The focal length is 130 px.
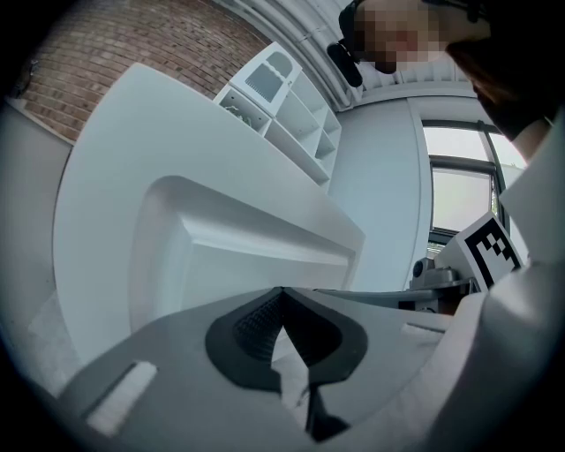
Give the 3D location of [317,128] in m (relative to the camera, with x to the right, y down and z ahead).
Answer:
(0.289, -0.767, 0.931)

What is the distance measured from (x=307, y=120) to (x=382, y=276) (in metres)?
1.39

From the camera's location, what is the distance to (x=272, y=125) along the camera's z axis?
67.8cm

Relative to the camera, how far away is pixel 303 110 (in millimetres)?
806

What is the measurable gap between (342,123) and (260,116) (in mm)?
1649

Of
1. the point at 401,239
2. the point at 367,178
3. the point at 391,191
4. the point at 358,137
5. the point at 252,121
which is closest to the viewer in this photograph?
the point at 252,121

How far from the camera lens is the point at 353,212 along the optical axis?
4.012 feet

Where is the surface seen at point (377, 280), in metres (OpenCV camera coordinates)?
(0.792, 0.476, 0.918)

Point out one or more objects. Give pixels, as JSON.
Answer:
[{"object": "pale recessed drawer panel", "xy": [248, 239]}]

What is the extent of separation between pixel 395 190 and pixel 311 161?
0.84m

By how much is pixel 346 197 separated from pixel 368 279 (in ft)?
2.71

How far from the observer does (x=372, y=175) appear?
1163 millimetres

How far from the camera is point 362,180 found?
1.23m

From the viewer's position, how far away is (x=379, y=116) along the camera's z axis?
3.962 ft

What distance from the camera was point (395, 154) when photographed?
1.02 meters

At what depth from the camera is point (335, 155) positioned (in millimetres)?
1114

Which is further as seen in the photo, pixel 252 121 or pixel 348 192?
pixel 348 192

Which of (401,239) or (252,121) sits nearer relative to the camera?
(252,121)
